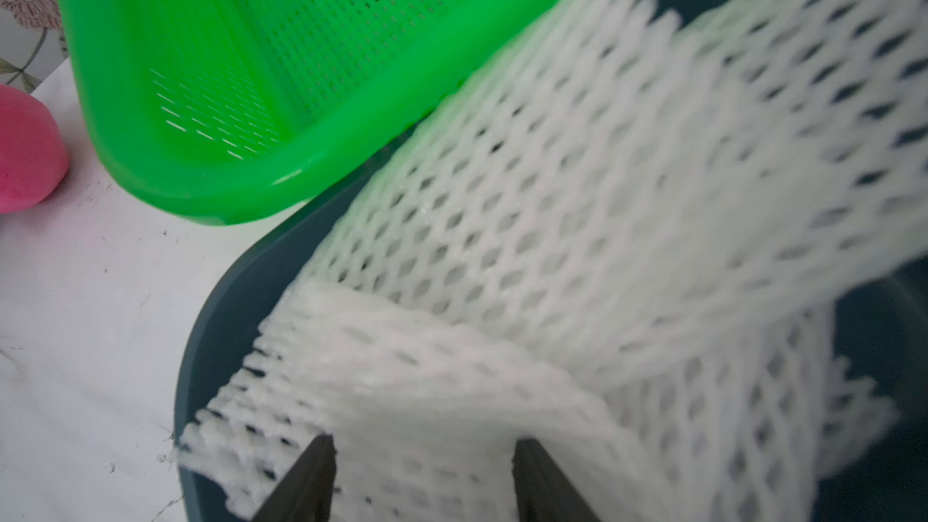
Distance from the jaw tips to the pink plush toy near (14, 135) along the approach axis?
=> approx. 18.2 cm
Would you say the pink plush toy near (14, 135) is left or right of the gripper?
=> left
